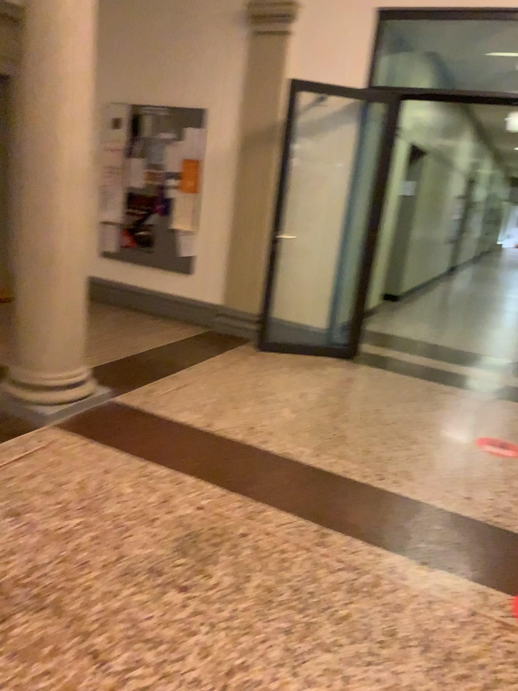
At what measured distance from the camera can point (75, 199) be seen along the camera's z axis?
3.14 m

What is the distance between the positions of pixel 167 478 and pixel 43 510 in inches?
23.9

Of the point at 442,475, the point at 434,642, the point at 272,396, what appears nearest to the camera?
the point at 434,642

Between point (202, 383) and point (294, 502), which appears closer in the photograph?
point (294, 502)

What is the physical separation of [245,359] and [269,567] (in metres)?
2.72

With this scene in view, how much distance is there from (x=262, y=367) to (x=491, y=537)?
2398mm

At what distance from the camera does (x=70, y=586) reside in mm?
1986

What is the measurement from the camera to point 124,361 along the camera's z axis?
4410 millimetres

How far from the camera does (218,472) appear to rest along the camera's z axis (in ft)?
9.59

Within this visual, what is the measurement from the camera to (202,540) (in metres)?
2.35

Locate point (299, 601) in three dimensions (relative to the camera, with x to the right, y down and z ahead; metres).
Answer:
(0.15, 0.94, 2.05)

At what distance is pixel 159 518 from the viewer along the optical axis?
8.06 ft

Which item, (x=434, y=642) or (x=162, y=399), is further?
(x=162, y=399)

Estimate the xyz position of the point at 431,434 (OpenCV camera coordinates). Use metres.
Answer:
(1.13, 0.63, 3.76)

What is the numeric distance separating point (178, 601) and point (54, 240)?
2.01 meters

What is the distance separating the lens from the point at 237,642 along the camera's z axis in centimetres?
183

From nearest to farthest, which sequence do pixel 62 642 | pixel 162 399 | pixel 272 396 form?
pixel 62 642 < pixel 162 399 < pixel 272 396

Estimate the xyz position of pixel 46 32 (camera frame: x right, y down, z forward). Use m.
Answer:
(-1.07, -1.54, 2.90)

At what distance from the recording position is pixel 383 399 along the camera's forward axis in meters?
4.30

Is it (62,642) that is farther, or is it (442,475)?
(442,475)

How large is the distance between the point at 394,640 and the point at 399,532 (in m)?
0.69

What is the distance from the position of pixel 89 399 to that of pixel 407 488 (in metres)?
1.95

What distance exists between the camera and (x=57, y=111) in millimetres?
2984
